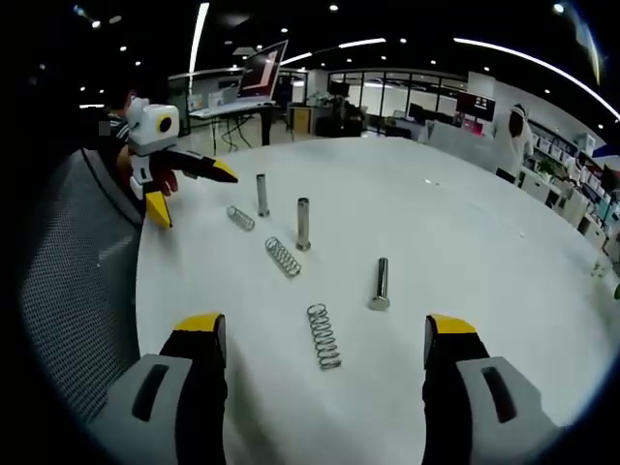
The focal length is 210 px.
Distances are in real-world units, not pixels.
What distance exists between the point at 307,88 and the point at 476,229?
252.80 inches

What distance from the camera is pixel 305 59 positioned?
4.614 metres

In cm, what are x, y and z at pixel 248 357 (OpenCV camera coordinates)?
(-5.0, 9.3, 12.2)

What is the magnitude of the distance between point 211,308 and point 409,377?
170 mm

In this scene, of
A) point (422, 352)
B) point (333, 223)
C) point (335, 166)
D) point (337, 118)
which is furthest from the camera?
point (337, 118)

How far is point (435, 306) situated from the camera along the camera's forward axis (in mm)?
162

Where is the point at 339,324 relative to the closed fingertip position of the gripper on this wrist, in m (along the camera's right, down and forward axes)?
(0.014, 0.013, 0.026)

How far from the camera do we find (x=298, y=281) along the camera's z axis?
189 millimetres

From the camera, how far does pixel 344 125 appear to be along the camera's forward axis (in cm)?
436.6

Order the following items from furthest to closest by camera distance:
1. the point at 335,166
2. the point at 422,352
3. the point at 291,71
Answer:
the point at 291,71
the point at 335,166
the point at 422,352

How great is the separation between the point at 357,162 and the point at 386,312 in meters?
0.451

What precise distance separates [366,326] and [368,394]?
5.8 centimetres

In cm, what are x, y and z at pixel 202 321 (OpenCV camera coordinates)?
(-6.0, 4.7, 8.7)

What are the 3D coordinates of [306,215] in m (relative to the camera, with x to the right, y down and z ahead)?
(-0.011, -0.015, 0.206)

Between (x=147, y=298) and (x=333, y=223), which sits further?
(x=333, y=223)

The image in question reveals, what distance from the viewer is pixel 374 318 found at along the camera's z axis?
0.512 ft

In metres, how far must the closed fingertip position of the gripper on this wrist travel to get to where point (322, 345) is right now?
0.026

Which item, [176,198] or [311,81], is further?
[311,81]

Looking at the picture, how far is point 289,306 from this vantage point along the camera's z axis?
0.164 metres

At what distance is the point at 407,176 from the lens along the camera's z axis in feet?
1.521

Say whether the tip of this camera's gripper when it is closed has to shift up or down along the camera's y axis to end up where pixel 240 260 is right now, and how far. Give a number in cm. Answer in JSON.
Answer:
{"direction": "up", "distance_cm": 3.0}

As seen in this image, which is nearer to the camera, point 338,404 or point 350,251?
point 338,404

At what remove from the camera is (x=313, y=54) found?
438.0 centimetres

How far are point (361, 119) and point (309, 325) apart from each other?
198.85 inches

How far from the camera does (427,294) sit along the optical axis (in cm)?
17.5

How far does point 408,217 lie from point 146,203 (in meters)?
0.357

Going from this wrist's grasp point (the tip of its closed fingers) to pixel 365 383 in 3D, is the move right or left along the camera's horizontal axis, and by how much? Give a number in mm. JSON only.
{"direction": "right", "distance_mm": 29}
